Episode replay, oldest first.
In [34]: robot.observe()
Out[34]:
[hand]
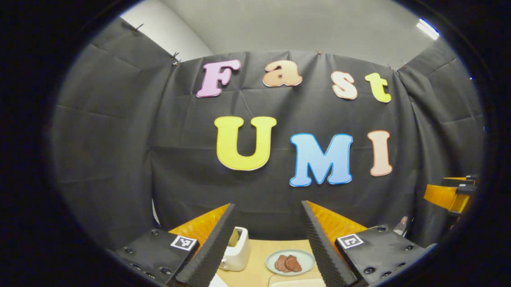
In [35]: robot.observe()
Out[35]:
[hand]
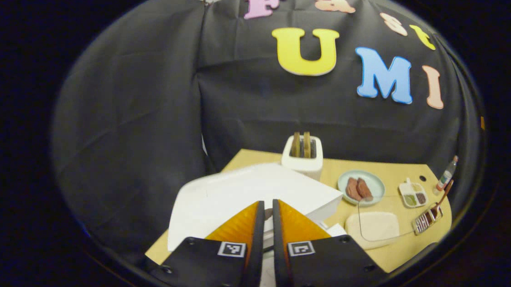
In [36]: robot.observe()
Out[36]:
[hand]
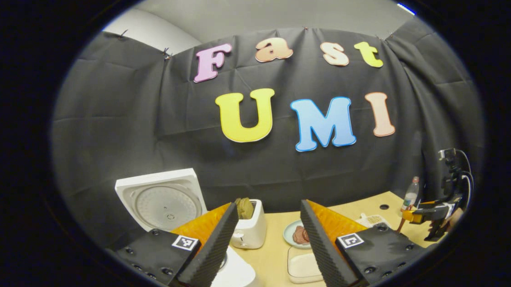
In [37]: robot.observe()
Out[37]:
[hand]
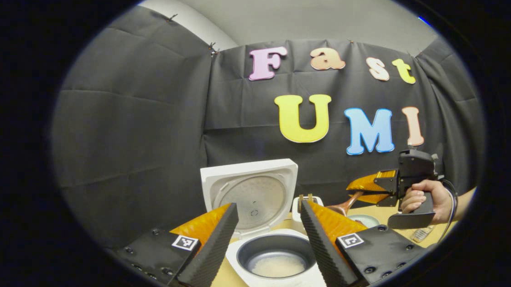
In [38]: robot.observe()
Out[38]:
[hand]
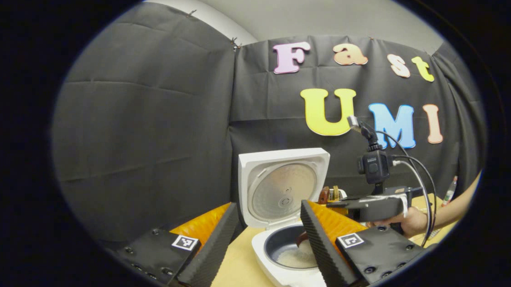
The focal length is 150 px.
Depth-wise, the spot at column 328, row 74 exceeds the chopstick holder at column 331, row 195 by 25 cm.
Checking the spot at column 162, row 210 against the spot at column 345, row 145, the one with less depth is the spot at column 162, row 210.
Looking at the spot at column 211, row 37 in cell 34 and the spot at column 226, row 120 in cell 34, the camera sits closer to the spot at column 226, row 120 in cell 34.
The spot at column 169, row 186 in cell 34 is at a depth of 81 cm.
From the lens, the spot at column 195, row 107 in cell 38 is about 78 cm away.
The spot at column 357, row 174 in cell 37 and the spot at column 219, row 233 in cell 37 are 93 cm apart.
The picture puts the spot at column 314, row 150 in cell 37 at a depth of 82 cm.
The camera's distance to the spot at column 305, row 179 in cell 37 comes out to 82 cm.
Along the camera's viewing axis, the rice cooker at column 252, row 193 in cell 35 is 21 cm out.
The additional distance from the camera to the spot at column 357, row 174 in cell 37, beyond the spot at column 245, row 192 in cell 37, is 39 cm.
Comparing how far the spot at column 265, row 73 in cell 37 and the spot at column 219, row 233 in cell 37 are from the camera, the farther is the spot at column 265, row 73 in cell 37.
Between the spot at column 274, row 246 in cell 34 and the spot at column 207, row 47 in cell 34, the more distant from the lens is the spot at column 207, row 47 in cell 34.
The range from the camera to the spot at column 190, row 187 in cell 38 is 73 cm.
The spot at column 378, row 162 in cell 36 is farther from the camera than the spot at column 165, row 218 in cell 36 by 31 cm.
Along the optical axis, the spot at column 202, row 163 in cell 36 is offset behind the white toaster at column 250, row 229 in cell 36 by 45 cm.
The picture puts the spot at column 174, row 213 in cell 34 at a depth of 77 cm.
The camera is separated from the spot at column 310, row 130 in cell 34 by 76 cm.
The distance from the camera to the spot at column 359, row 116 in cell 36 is 67 cm.
